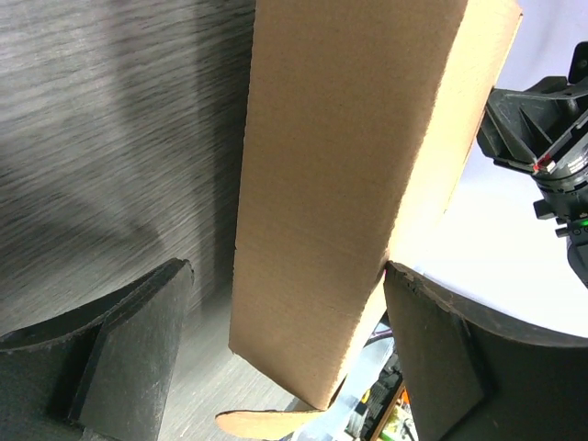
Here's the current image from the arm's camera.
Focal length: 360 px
<question>hand lined up w/ the cardboard near x=368, y=91 to within 2 inches?</question>
<answer>No</answer>
<question>How far in front of the end effector tip, along its axis, is the cardboard near x=368, y=91? Give it in inches.</question>
<answer>0.7</answer>
